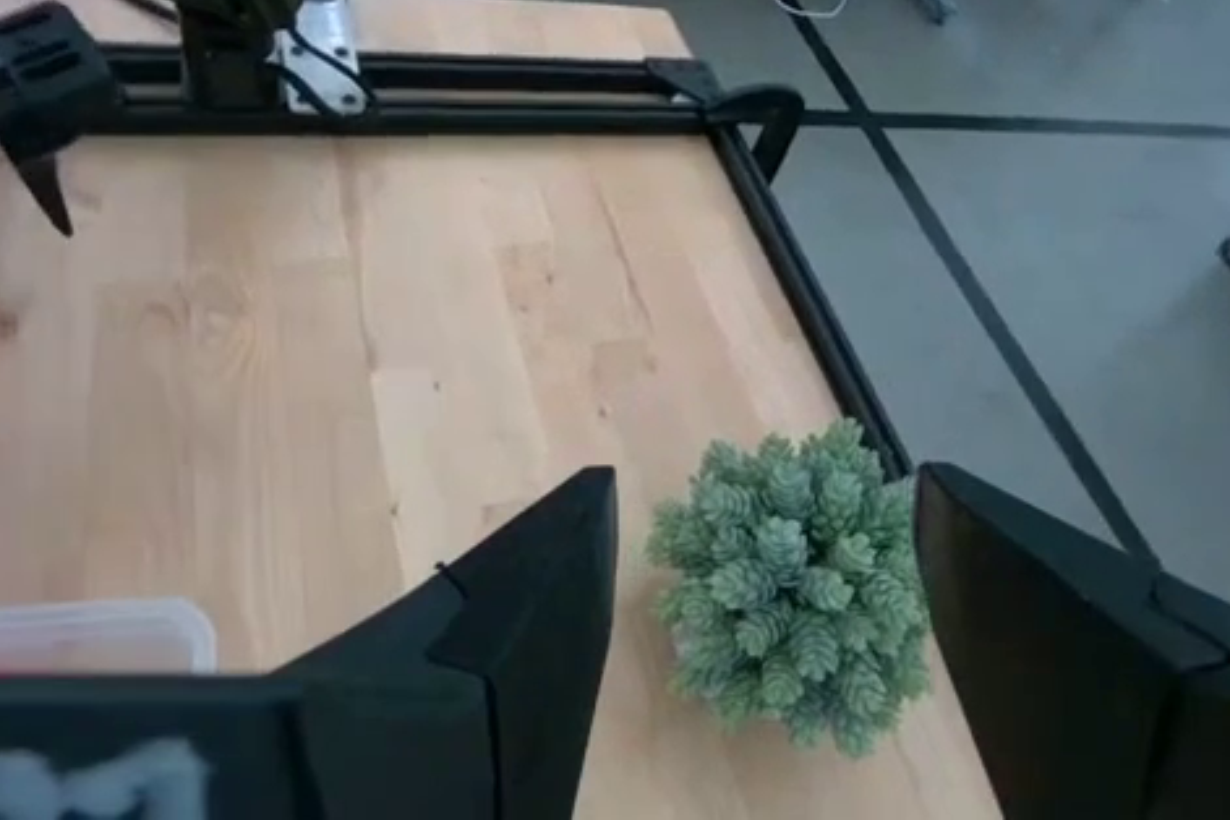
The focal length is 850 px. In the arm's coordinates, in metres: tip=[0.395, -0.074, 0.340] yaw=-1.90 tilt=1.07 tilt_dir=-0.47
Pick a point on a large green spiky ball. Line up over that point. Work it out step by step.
Large green spiky ball: pixel (792, 609)
Going straight down, the gripper lands: below the picture
Error right in the picture ≈ 0.102 m
Error up in the picture ≈ 0.095 m
Picture right, in the arm's axes = (cos(yaw), sin(yaw)) = (cos(-1.90), sin(-1.90)) = (-0.323, -0.946)
Picture up, in the arm's axes = (-sin(yaw), cos(yaw)) = (0.946, -0.323)
Move = error right × picture right + error up × picture up = 0.102 × (-0.323, -0.946) + 0.095 × (0.946, -0.323) = (0.057, -0.127) m
Goal = tip + move = (0.395, -0.074) + (0.057, -0.127) = (0.452, -0.201) m
Distance to move = √(0.057² + (-0.127)²) = 0.139 m
Lined up before moving (within 0.02 m)? 0.139 ≥ 0.02, so no
